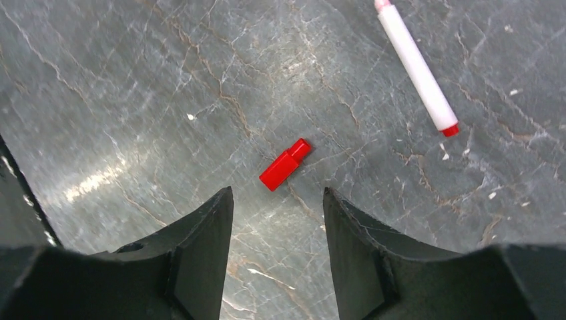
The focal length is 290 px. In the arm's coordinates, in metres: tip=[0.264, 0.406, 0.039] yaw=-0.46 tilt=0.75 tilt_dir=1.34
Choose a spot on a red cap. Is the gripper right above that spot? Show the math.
Red cap: pixel (286, 163)
Spot straight below the gripper: (289, 180)
Offset right in the image ≈ 0.000 m
Offset up in the image ≈ 0.013 m
Image right, in the arm's axes = (cos(yaw), sin(yaw)) = (cos(-0.46), sin(-0.46)) = (0.896, -0.444)
Image up, in the arm's axes = (-sin(yaw), cos(yaw)) = (0.444, 0.896)
Move = offset right · image right + offset up · image up = 0.000 · (0.896, -0.444) + 0.013 · (0.444, 0.896) = (0.006, 0.012) m
Target = tip + move = (0.264, 0.406) + (0.006, 0.012) = (0.270, 0.418) m
Distance to move = √(0.006² + 0.012²) = 0.013 m
Lined up (within 0.02 m)? 0.013 < 0.02, so yes
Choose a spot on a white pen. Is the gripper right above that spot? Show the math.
White pen: pixel (439, 109)
Spot straight below the gripper: (289, 180)
Offset right in the image ≈ 0.078 m
Offset up in the image ≈ 0.042 m
Image right, in the arm's axes = (cos(yaw), sin(yaw)) = (cos(-0.46), sin(-0.46)) = (0.896, -0.444)
Image up, in the arm's axes = (-sin(yaw), cos(yaw)) = (0.444, 0.896)
Move = offset right · image right + offset up · image up = 0.078 · (0.896, -0.444) + 0.042 · (0.444, 0.896) = (0.089, 0.003) m
Target = tip + move = (0.264, 0.406) + (0.089, 0.003) = (0.353, 0.409) m
Distance to move = √(0.089² + 0.003²) = 0.089 m
Lined up (within 0.02 m)? 0.089 ≥ 0.02, so no
